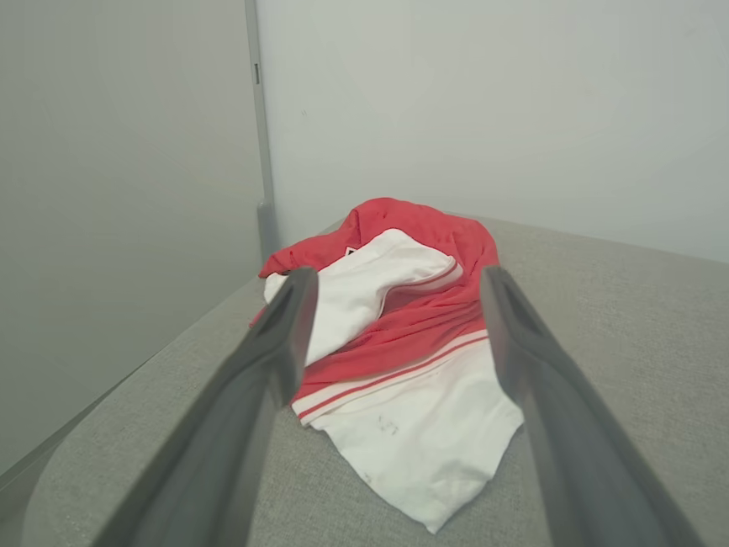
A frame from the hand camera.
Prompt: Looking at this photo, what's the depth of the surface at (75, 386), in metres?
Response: 0.69 metres

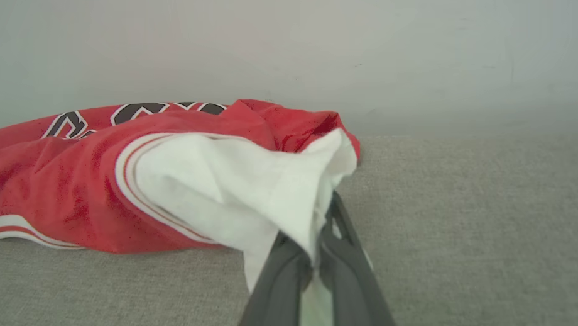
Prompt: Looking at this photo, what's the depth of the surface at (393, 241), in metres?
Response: 0.16 metres

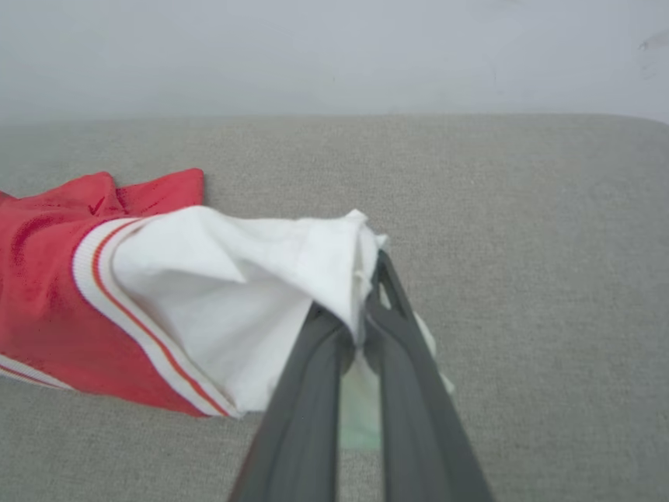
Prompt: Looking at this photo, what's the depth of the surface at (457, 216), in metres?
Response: 0.31 metres

